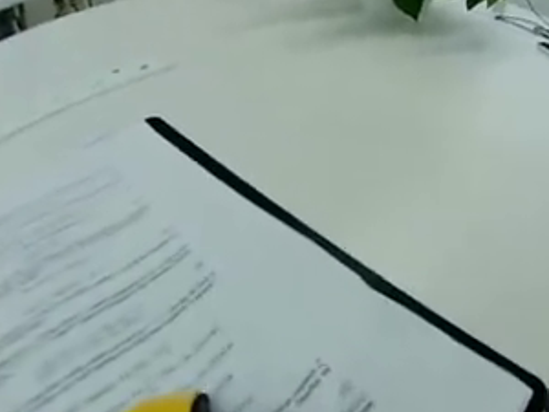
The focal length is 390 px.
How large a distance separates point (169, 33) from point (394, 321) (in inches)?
20.53

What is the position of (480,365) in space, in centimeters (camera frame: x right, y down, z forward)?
(7.9, 6.4, 12.8)

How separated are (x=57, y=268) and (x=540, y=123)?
42.4cm

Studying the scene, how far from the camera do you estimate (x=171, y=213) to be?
20.4 cm

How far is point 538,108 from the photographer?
0.349 m

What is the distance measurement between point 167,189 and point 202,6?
1.944ft

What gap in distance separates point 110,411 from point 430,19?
2.645 ft

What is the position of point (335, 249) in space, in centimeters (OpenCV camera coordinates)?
(3.0, 2.2, 19.1)

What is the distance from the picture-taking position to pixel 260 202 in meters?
0.219

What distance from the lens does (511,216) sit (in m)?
0.209

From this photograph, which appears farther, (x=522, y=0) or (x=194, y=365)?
(x=522, y=0)

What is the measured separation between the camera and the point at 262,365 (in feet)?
0.446

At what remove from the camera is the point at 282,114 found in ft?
1.002

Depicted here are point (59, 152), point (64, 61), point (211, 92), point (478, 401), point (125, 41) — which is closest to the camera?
point (478, 401)

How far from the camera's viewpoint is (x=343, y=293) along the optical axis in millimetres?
160

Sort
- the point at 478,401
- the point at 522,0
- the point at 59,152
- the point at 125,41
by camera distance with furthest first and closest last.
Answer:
the point at 522,0, the point at 125,41, the point at 59,152, the point at 478,401

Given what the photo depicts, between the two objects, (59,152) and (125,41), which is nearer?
(59,152)

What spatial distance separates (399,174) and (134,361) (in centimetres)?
19.2

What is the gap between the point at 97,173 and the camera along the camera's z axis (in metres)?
0.236

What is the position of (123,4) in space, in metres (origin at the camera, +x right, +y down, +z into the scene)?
(-0.381, -0.456, 0.768)

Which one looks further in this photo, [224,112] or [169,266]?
[224,112]

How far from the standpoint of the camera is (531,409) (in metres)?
0.115

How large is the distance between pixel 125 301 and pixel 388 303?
0.116 meters
